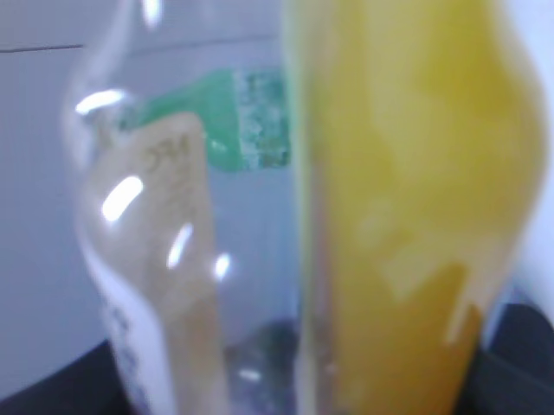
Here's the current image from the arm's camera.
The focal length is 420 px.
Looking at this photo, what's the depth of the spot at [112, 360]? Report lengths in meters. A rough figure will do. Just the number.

0.08

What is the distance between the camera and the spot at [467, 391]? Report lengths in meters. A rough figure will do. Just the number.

0.07

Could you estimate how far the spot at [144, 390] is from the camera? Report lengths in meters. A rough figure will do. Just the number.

0.08

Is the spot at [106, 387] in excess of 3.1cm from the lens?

Yes

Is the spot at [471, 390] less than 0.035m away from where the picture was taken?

No

